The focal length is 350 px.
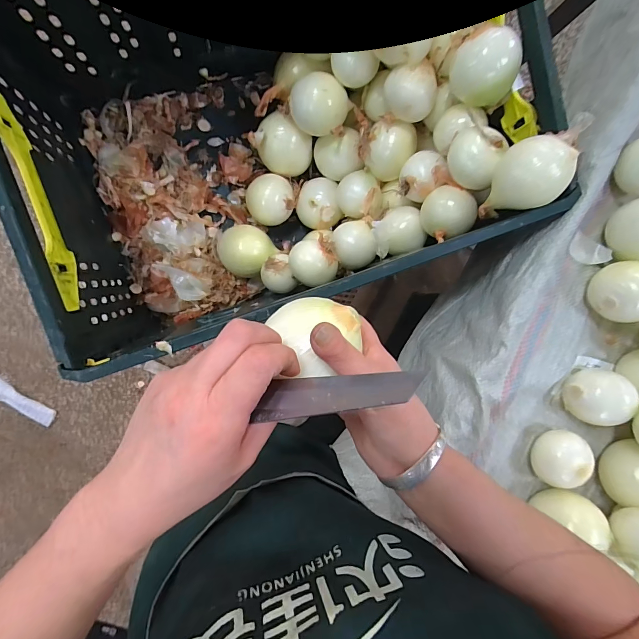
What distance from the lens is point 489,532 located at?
0.785 feet

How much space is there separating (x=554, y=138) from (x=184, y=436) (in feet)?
1.466

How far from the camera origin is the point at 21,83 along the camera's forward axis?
42.9cm

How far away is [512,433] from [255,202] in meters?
0.507

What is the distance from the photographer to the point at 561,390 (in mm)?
454

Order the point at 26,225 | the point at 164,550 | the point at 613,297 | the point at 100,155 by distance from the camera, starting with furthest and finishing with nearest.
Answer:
the point at 100,155, the point at 164,550, the point at 613,297, the point at 26,225

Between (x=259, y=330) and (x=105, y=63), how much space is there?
0.538m

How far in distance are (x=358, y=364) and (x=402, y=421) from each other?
4.8 cm

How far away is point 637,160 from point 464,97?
21.7cm

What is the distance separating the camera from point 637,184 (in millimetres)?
420

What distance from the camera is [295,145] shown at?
57.3cm

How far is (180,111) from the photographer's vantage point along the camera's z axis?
59.5cm

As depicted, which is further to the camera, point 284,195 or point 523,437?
point 284,195

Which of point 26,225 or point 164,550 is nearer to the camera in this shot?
point 26,225

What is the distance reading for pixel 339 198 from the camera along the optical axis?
0.572 meters

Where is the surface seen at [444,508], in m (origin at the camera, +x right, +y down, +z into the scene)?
(0.084, 0.128, 0.239)

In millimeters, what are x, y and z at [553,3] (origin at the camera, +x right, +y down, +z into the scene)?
(531, -717, 805)

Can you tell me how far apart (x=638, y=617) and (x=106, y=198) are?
2.444ft

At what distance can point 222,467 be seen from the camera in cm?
18.6

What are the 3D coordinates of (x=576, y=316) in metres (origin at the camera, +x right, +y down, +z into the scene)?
(0.325, -0.004, 0.449)

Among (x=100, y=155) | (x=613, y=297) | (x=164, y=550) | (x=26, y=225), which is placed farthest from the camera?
(x=100, y=155)

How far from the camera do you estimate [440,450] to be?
0.230 metres

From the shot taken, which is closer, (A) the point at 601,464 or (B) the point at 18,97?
(B) the point at 18,97
